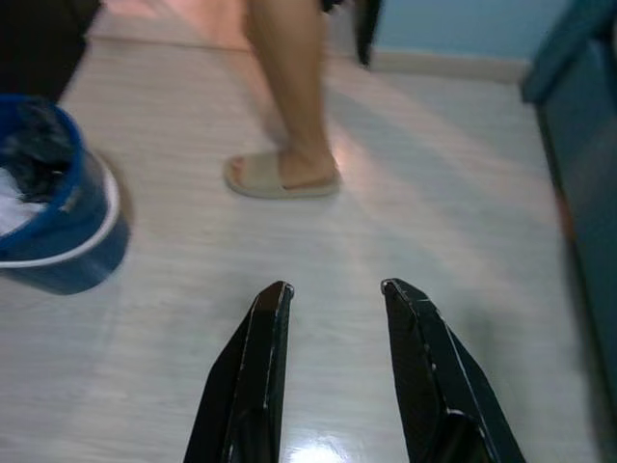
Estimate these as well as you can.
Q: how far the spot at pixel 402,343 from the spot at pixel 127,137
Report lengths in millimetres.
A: Around 981 millimetres
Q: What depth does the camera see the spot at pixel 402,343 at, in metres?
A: Around 0.093 metres
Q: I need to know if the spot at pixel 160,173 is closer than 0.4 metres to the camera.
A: No
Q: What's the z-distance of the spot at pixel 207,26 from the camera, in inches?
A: Around 42.9 inches
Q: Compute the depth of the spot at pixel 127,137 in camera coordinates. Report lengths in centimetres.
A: Around 92.5 centimetres
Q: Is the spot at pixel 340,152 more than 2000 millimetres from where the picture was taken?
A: No
